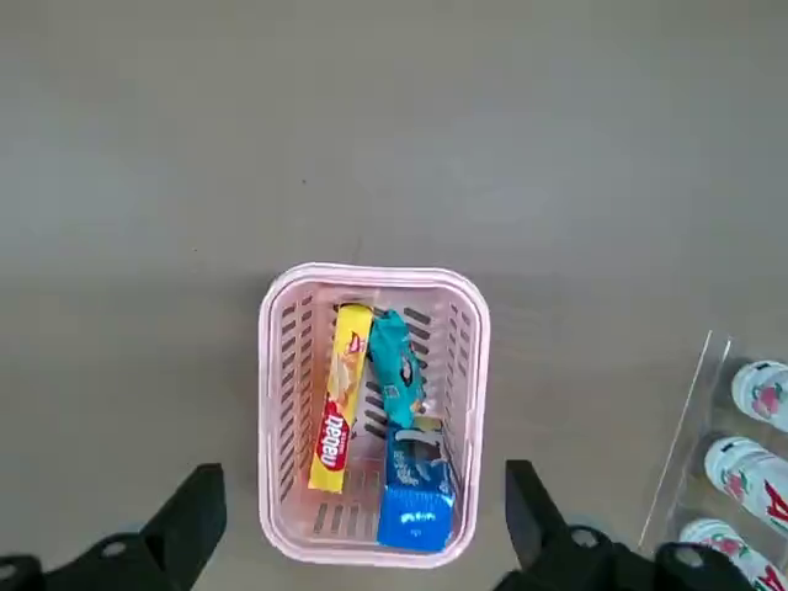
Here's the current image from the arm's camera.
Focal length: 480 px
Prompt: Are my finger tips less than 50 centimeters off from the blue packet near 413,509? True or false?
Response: true

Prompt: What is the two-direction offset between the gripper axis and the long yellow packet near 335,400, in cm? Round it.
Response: 5 centimeters left; 9 centimeters down

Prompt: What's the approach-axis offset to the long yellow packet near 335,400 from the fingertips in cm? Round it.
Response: 31 centimeters

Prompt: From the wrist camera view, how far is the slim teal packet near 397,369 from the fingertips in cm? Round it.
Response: 37 centimeters

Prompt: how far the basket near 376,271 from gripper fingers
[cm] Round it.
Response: 26 centimeters

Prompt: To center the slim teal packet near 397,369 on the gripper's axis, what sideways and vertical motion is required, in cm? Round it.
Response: 1 centimeter right; 7 centimeters down

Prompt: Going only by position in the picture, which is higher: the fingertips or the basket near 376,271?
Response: the basket near 376,271

